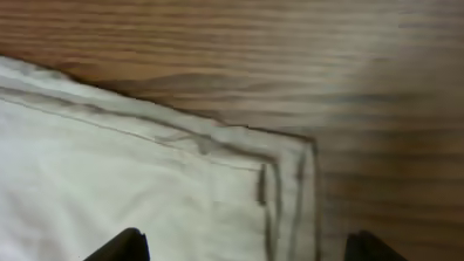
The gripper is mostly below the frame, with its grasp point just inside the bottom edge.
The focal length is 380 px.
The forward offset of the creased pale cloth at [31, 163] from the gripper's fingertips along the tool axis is 14.0 cm.
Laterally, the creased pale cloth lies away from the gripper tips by 14.2 cm to the left.
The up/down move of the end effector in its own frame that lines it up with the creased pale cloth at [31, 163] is 6.4 cm down.
